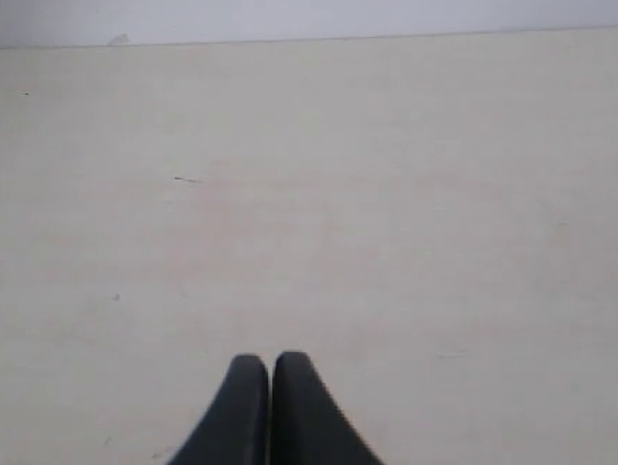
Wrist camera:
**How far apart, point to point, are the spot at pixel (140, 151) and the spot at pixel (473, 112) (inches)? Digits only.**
9.9

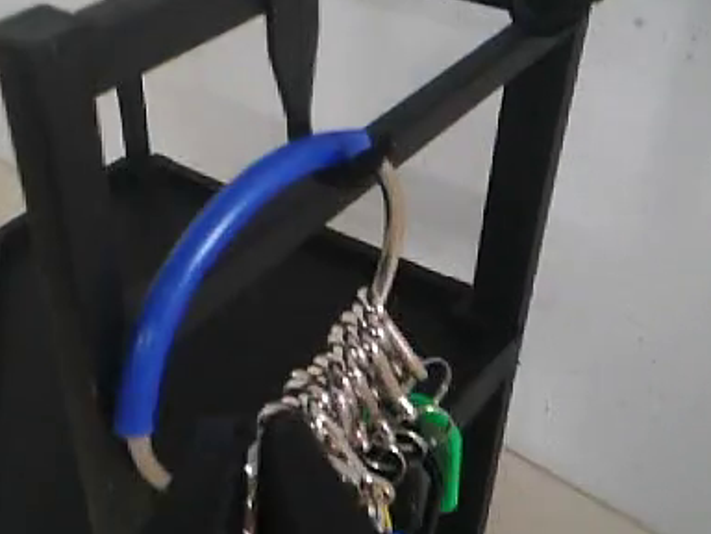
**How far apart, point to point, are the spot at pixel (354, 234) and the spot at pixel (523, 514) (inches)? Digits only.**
7.4

